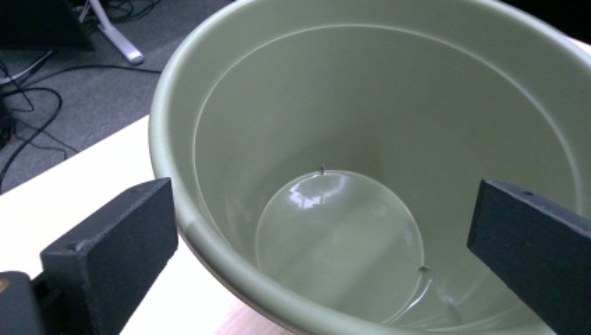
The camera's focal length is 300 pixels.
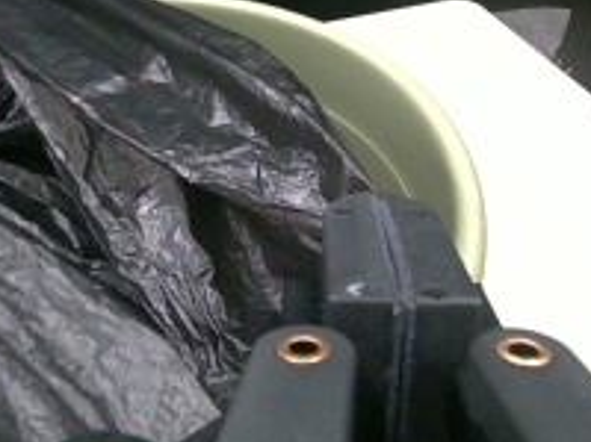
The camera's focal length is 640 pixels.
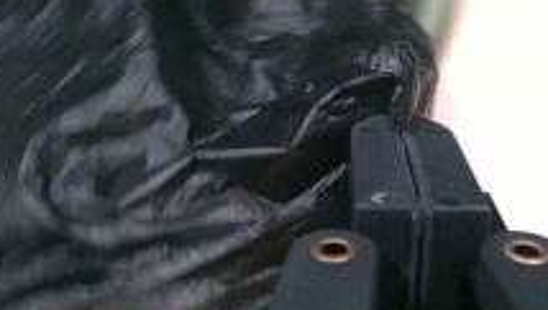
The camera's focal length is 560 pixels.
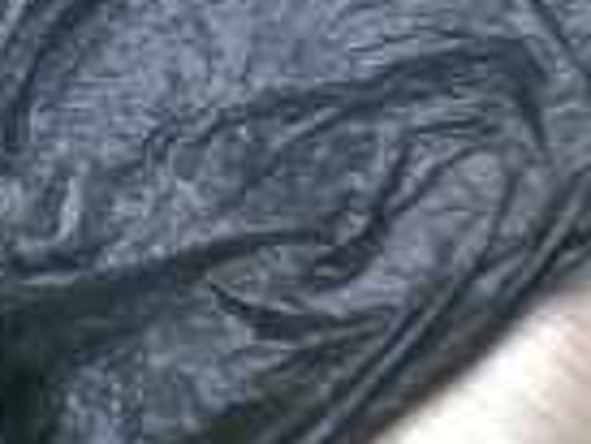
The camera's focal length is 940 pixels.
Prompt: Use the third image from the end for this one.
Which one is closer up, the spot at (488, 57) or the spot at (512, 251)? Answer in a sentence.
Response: The spot at (512, 251) is in front.

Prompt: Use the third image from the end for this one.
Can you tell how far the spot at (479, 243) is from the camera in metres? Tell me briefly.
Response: About 0.166m.

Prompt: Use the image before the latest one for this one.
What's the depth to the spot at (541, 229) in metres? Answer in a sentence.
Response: The depth is 0.306m.

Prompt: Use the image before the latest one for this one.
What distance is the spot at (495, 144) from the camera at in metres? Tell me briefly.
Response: Depth: 0.345m.

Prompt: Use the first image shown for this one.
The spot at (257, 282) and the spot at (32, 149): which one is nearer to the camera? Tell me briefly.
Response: The spot at (257, 282), it seems.

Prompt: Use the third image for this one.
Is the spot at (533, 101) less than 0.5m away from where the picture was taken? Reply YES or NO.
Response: YES

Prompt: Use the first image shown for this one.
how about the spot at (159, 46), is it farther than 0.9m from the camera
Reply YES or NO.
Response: YES

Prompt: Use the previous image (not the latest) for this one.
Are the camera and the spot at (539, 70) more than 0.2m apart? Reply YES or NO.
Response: YES

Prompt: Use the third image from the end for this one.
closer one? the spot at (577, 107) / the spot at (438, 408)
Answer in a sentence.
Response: The spot at (438, 408) is closest.

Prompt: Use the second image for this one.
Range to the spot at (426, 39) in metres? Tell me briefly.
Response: Close to 0.613m.

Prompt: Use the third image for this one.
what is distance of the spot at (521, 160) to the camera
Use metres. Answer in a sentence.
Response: The spot at (521, 160) sits about 0.334m away.

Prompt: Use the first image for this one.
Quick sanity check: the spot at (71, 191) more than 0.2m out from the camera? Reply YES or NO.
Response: YES

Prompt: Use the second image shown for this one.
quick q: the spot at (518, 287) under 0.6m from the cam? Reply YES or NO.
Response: YES

